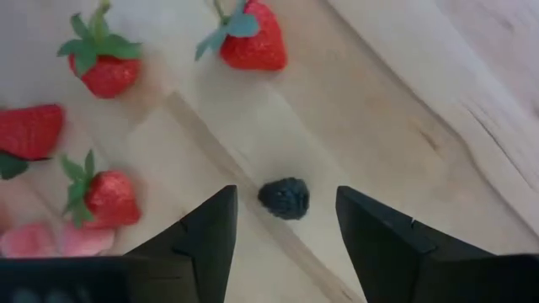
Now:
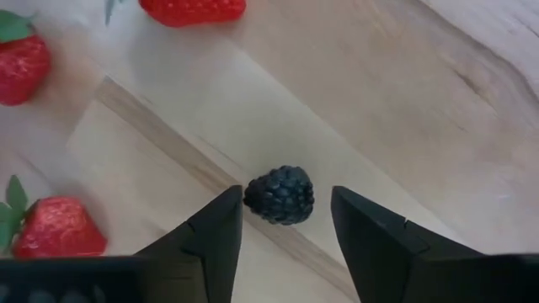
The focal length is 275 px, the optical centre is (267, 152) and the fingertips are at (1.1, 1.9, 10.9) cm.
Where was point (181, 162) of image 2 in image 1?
[215, 162]
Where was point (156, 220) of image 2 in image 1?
[183, 202]
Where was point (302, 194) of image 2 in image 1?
[302, 199]
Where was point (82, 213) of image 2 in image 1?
[131, 188]
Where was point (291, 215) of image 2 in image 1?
[292, 210]
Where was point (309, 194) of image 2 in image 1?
[307, 200]
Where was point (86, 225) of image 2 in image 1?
[132, 197]
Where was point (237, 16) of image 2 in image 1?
[279, 69]
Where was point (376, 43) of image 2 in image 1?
[369, 103]
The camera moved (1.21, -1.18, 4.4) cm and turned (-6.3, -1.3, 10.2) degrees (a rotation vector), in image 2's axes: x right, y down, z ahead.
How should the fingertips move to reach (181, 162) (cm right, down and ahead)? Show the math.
Match in image 1: (215, 162)
Lens distortion: small
Without the rotation = (215, 162) rotated by (6.3, 1.3, -10.2) degrees = (221, 140)
Disparity in x = 221 - 181 = 40 px
Pixels from centre = 221 - 267 = -46 px
Depth = (focal length * move right - pixels from centre * move ahead) / disparity = (275 * 1.21 - (-46) * 4.4) / 40 = (332.75 - (-202.4)) / 40 = 535.15 / 40 = 13.4 cm
Right of the camera = (x - centre x) * depth / focal length = (181 - 267) * 13.4 / 275 = -4.2 cm
Down from the camera = (y - centre y) * depth / focal length = (162 - 152) * 13.4 / 275 = 0.5 cm
Offset = (right, down, depth) - fingertips = (-4.2, 0.5, 13.4) - (1.1, 1.9, 10.9) = (-5.3, -1.4, 2.5) cm
Between the fingers? no
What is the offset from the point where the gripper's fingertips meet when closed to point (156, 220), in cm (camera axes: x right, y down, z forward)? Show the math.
Match in image 1: (183, 202)
Lens distortion: small
Without the rotation = (183, 202) rotated by (6.3, 1.3, -10.2) degrees = (198, 184)
Disparity in x = 198 - 156 = 42 px
Pixels from centre = 198 - 267 = -69 px
Depth = (focal length * move right - pixels from centre * move ahead) / disparity = (275 * 1.21 - (-69) * 4.4) / 42 = (332.75 - (-303.6)) / 42 = 636.35 / 42 = 15.2 cm
Right of the camera = (x - centre x) * depth / focal length = (156 - 267) * 15.2 / 275 = -6.1 cm
Down from the camera = (y - centre y) * depth / focal length = (220 - 152) * 15.2 / 275 = 3.8 cm
Offset = (right, down, depth) - fingertips = (-6.1, 3.8, 15.2) - (1.1, 1.9, 10.9) = (-7.2, 1.9, 4.3) cm
Between the fingers? no
